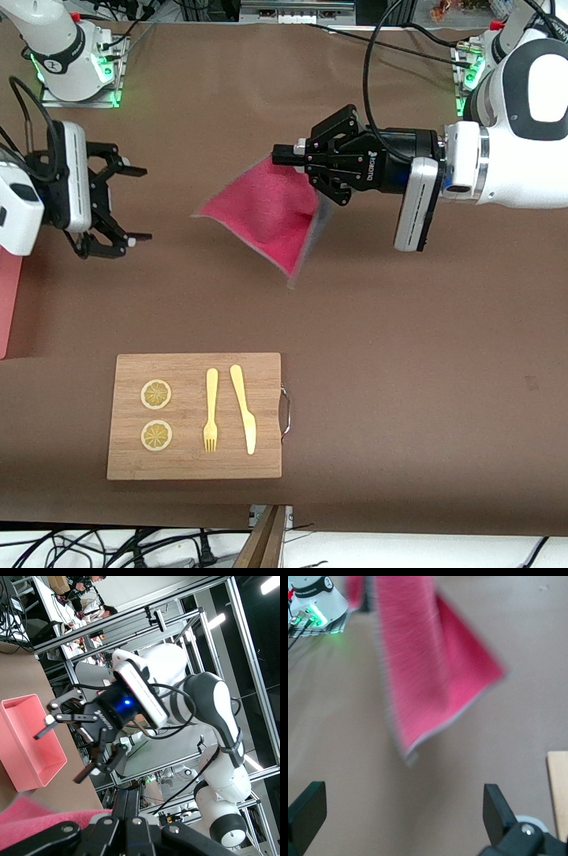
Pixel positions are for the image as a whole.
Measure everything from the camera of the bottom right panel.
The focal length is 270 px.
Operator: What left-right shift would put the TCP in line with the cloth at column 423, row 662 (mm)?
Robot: 10 mm right
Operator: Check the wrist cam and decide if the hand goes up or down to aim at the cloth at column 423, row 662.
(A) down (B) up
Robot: B
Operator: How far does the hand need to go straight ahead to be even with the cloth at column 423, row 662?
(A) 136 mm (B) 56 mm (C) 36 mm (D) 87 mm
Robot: D
